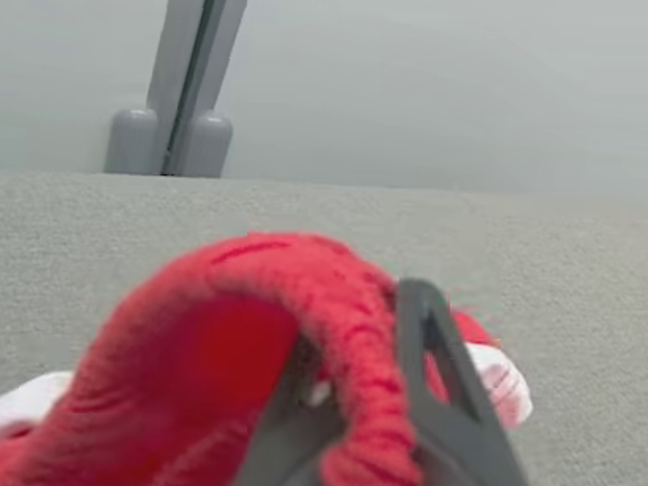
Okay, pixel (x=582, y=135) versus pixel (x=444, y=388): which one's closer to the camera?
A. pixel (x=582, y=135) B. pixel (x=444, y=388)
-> B
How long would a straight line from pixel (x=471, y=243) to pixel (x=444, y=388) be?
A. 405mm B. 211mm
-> A
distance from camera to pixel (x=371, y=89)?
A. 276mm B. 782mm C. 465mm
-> B
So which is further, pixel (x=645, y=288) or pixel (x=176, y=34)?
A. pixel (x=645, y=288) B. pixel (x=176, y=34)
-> B
